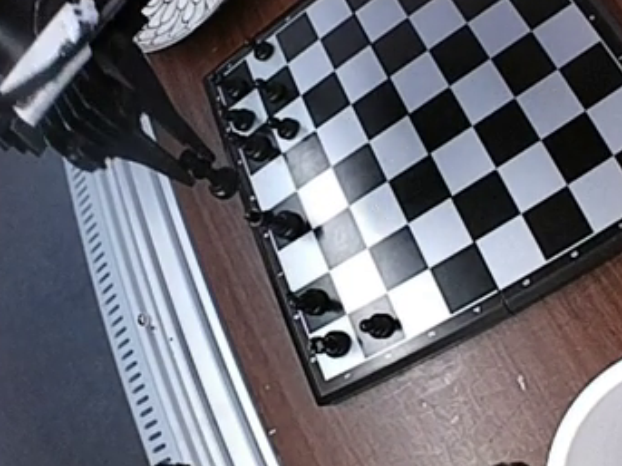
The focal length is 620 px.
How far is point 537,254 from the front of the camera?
0.329 metres

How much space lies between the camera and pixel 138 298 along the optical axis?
0.520 metres

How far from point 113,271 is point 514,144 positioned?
0.371 m

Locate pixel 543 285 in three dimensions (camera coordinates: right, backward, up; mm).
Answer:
(128, -326, -31)

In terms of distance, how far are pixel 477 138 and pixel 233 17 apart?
26.3cm

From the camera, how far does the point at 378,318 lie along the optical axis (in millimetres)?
370

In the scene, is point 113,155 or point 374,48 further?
point 374,48

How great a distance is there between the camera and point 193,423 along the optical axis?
0.467 m

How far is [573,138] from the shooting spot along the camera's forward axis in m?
0.325

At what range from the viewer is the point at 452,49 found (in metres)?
0.374

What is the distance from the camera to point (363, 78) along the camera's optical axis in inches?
16.07

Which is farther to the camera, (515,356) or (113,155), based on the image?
(515,356)

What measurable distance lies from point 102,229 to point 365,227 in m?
0.287

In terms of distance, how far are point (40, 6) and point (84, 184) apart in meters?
0.361

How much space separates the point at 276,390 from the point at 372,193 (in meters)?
0.158

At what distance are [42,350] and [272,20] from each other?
0.405 metres

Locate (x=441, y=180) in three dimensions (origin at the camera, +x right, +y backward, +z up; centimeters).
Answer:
(7.9, -36.7, 3.1)

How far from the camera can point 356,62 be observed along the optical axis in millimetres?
413

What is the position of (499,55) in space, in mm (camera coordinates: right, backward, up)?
(116, -355, 108)

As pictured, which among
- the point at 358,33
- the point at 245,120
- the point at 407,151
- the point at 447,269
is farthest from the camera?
the point at 245,120

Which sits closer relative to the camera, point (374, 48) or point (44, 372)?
point (374, 48)

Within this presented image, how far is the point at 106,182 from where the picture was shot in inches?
22.41

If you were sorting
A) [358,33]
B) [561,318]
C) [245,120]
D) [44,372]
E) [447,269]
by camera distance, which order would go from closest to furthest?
1. [561,318]
2. [447,269]
3. [358,33]
4. [245,120]
5. [44,372]
